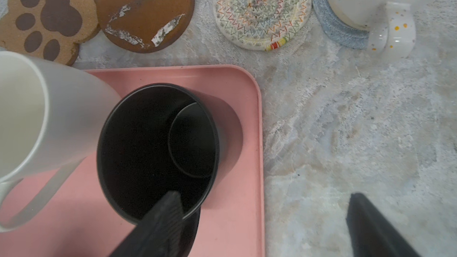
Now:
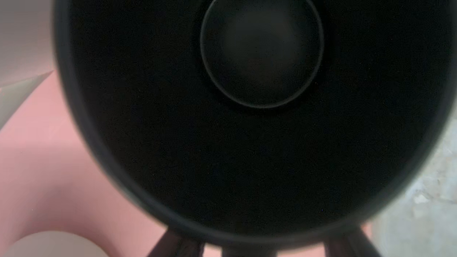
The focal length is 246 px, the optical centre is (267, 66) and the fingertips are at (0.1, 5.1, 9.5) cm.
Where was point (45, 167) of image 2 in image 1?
[72, 215]
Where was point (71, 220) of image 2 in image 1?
[79, 251]
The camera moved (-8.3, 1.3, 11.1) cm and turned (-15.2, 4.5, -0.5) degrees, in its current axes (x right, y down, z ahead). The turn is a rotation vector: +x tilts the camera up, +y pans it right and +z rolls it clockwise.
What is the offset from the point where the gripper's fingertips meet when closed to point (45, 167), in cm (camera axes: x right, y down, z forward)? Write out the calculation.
Match in image 1: (72, 215)
Lens distortion: small, but non-square pixels can throw off triangulation
Depth ≈ 15.5 cm
Right of the camera ≈ -14.0 cm
Down from the camera ≈ 5.9 cm
Offset = (right, down, depth) − fingertips = (-14.0, 5.9, 15.5) − (0.1, 5.1, 9.5) = (-14.1, 0.8, 6.0) cm
Would closing now pinch that exact spot? no
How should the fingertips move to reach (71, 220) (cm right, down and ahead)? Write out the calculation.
Match in image 1: (79, 251)
Lens distortion: small, but non-square pixels can throw off triangulation
Depth ≈ 15.8 cm
Right of the camera ≈ -12.6 cm
Down from the camera ≈ 9.2 cm
Offset = (right, down, depth) − fingertips = (-12.6, 9.2, 15.8) − (0.1, 5.1, 9.5) = (-12.7, 4.1, 6.3) cm
Would closing now pinch that exact spot? no
